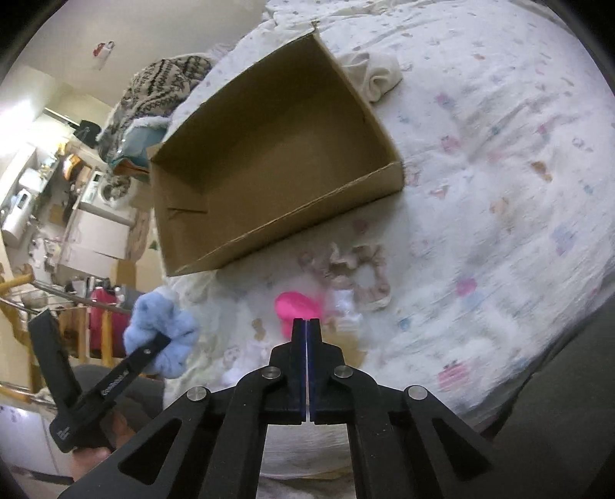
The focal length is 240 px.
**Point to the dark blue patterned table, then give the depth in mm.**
No dark blue patterned table visible

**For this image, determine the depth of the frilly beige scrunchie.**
218 mm

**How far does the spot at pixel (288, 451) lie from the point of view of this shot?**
177 mm

